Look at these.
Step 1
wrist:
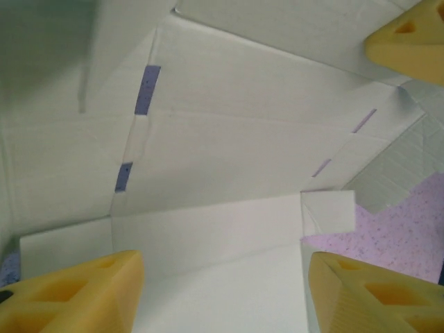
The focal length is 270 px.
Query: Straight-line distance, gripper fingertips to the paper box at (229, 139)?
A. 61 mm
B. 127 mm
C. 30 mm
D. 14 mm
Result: A. 61 mm
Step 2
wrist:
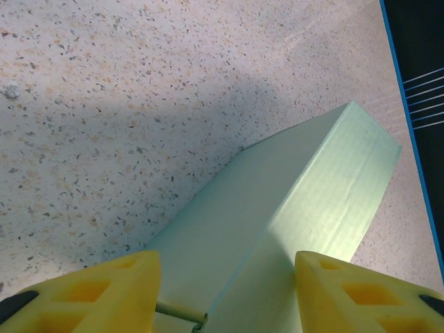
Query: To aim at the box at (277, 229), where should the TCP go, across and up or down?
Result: Right 18 mm / up 10 mm.
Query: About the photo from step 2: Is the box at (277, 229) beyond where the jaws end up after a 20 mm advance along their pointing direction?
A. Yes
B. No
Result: B. No
